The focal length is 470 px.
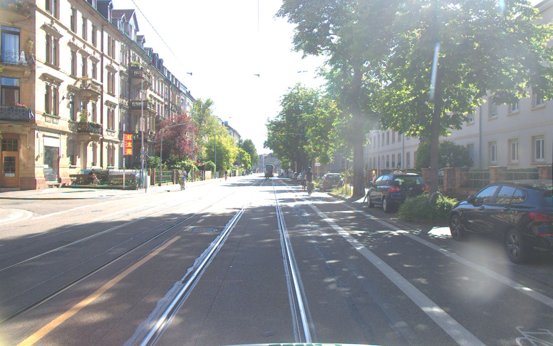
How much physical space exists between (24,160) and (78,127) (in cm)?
857

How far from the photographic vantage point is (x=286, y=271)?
723cm

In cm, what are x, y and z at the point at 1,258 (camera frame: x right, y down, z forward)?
(-484, 145, 804)

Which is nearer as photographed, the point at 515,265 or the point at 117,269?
the point at 117,269

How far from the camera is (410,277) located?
6869mm

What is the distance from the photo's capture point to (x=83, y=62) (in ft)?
139

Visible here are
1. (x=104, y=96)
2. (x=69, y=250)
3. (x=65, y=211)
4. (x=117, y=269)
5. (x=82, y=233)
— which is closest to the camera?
(x=117, y=269)

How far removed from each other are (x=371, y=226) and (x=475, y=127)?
25035mm

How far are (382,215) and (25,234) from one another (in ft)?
36.9

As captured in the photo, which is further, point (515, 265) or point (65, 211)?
point (65, 211)

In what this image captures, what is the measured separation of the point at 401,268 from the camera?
7.53m

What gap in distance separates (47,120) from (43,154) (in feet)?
8.51

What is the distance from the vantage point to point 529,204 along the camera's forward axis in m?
8.33

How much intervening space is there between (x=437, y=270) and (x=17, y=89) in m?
33.2

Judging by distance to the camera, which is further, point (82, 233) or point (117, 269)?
point (82, 233)

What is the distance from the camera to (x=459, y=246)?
10.1 metres

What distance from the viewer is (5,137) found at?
31.9m

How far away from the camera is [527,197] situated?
8.53m

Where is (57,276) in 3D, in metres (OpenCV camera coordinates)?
(-3.21, 1.46, 6.67)

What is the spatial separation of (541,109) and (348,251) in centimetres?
2240

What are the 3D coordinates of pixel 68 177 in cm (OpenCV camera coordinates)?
(-1730, 59, 3789)

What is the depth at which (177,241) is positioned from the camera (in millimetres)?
9967

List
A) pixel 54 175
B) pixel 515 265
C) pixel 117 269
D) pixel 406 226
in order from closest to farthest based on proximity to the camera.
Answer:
1. pixel 117 269
2. pixel 515 265
3. pixel 406 226
4. pixel 54 175
